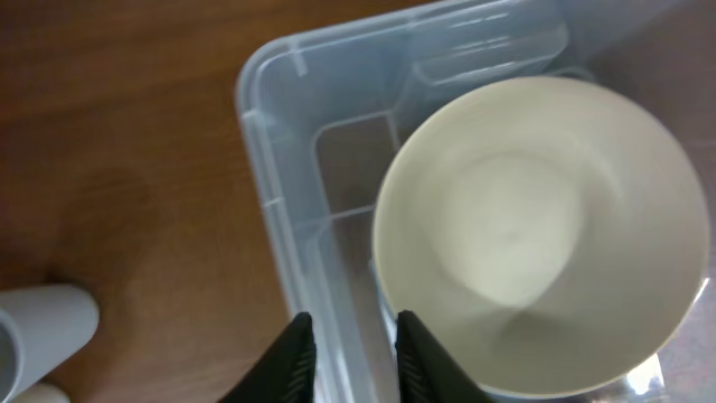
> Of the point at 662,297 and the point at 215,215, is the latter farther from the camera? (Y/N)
Y.
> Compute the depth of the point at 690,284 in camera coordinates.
220 mm.
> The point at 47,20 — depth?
307 mm.
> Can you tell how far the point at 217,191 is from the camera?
306 mm.
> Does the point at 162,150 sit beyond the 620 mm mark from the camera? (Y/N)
N.
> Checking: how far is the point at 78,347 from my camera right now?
290 mm.
